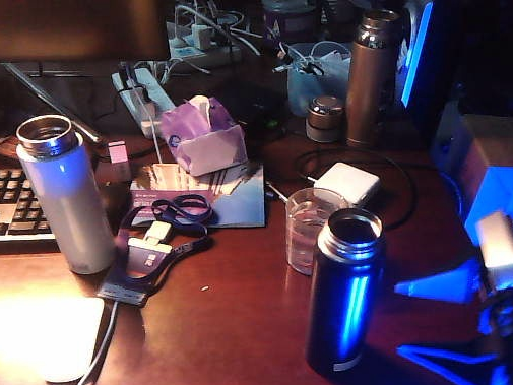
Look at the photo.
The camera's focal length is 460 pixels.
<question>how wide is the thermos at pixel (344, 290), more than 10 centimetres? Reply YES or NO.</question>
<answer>NO</answer>
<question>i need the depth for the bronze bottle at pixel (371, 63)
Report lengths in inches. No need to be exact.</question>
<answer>29 inches</answer>
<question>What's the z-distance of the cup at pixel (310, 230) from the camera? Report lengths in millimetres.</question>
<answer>563 millimetres</answer>
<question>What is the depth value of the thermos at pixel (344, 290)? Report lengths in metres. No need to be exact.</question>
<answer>0.41 metres</answer>
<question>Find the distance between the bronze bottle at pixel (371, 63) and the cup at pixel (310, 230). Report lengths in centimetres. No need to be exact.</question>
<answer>34 centimetres</answer>
